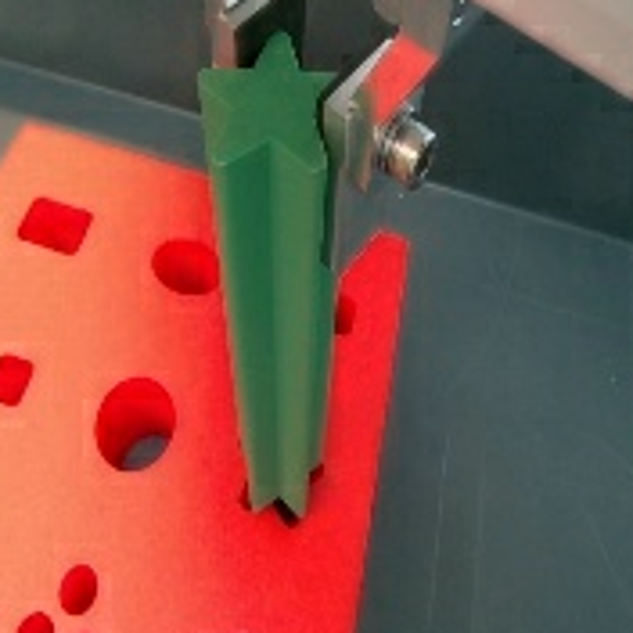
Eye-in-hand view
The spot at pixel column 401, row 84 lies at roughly 5 inches from the camera.
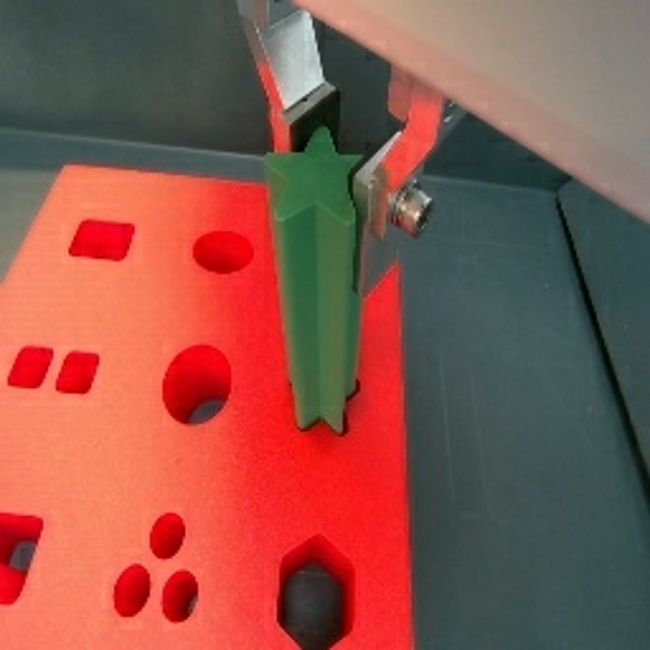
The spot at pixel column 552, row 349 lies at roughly 11 inches from the camera.
